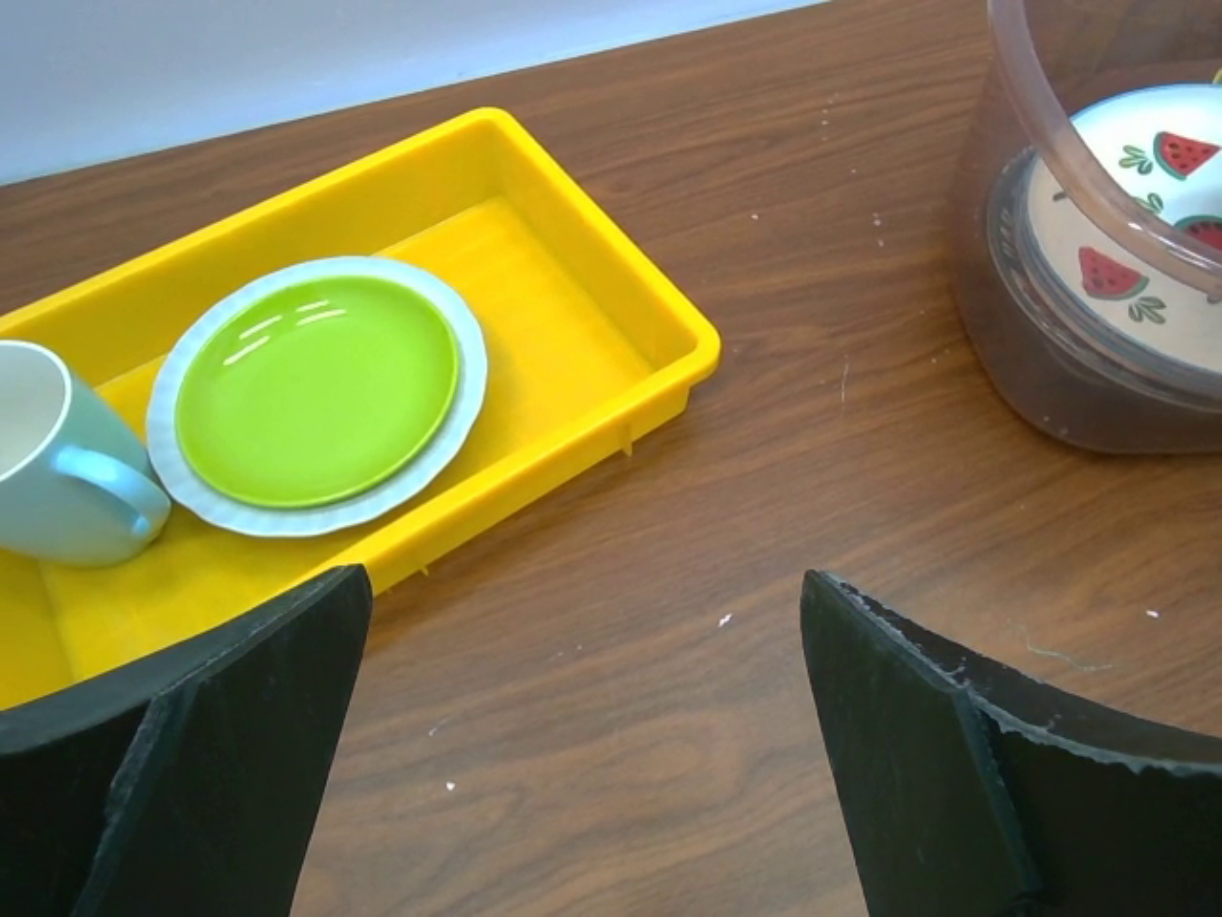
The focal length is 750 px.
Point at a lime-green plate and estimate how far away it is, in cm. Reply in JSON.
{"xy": [316, 390], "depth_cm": 40.4}
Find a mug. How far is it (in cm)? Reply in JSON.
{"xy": [83, 501], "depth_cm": 33.0}
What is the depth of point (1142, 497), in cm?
39.7
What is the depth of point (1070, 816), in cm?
6.2
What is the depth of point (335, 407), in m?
0.40
